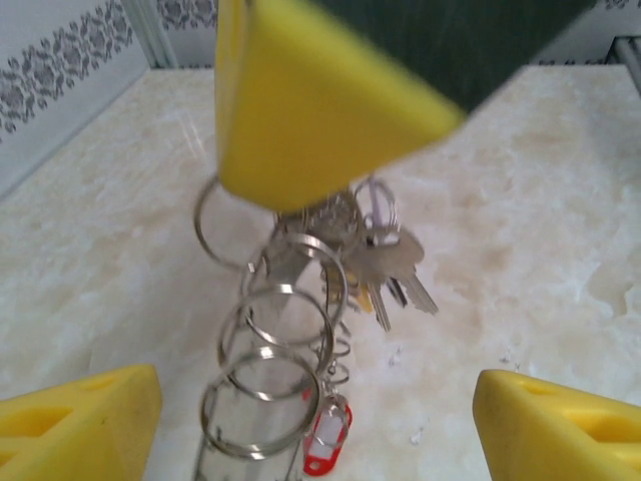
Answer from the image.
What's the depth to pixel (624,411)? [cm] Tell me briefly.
7.0 cm.
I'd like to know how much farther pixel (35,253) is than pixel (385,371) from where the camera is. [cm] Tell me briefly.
Just about 13.4 cm.
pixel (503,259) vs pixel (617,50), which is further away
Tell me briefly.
Pixel (617,50) is further.
